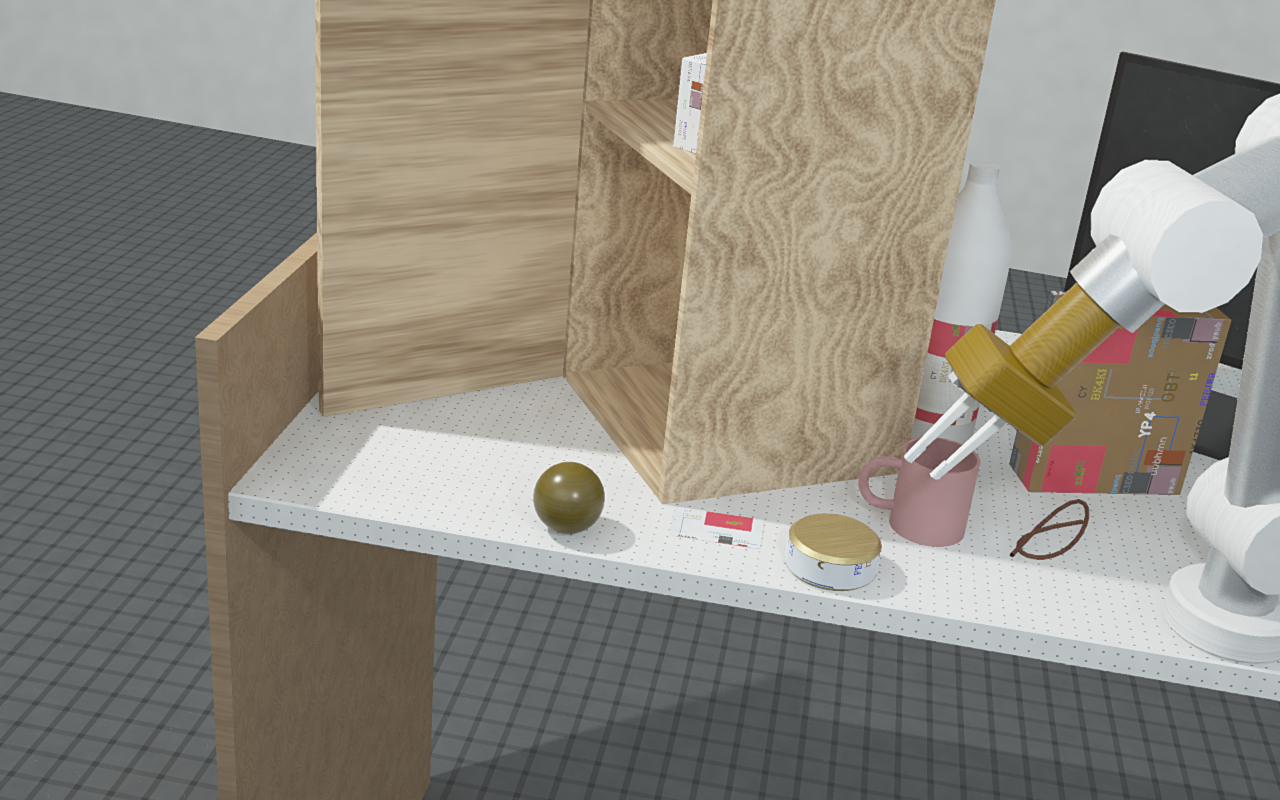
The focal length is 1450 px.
- How far back from the lens is the mug at <925, 497>?
1. 2.00 m 2. 1.36 m
- 2. 1.36 m
- Okay, pixel <507, 360> versus pixel <256, 270>: which one's closer to the camera?
1. pixel <507, 360> 2. pixel <256, 270>
- 1. pixel <507, 360>
- Seen from the camera, which is farther off, the can at <833, 552> or pixel <207, 769>?
1. the can at <833, 552> 2. pixel <207, 769>
- 2. pixel <207, 769>
- Camera-to-pixel <1103, 370> range?
1. 1.00 m 2. 1.44 m
- 2. 1.44 m
- Kindly provide the distance between pixel <83, 521> and the ball at <569, 497>.
1. 1.35 m 2. 2.03 m 3. 0.90 m 4. 3.06 m
- 2. 2.03 m
